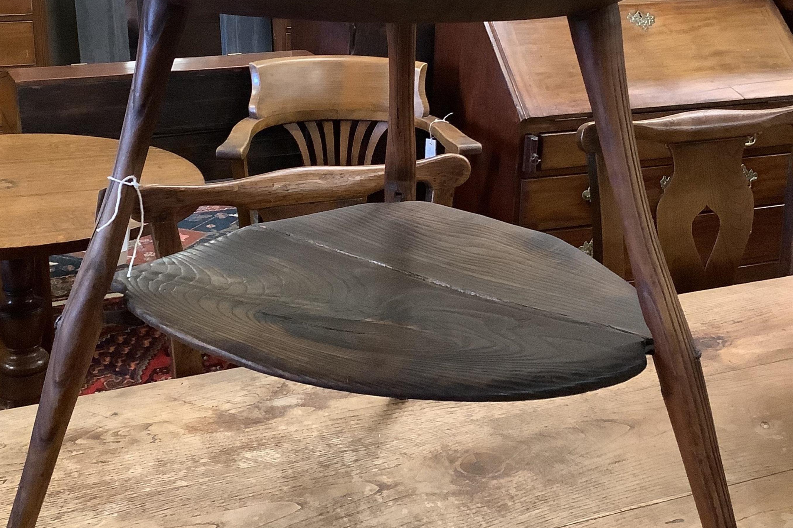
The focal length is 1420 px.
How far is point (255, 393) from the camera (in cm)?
180.4
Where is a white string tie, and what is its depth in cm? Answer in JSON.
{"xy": [116, 211], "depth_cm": 144.4}
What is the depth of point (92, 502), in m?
1.609
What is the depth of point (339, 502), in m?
1.630
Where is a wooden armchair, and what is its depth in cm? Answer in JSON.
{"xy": [330, 116], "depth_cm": 301.8}
